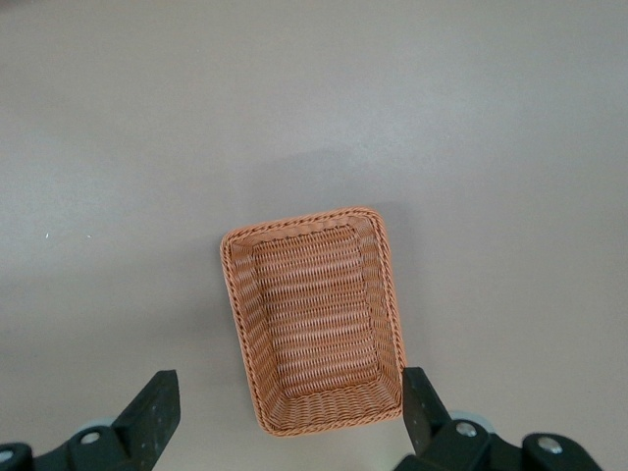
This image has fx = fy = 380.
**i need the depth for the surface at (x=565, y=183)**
596 mm

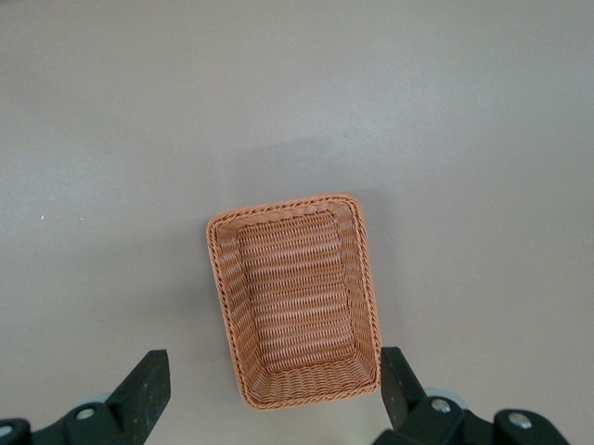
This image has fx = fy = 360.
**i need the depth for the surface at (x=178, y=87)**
586 mm

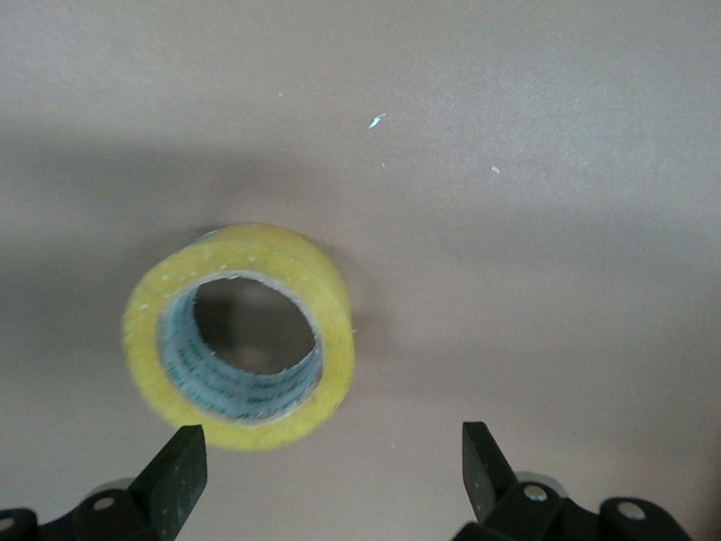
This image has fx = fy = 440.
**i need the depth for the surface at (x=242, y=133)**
229 mm

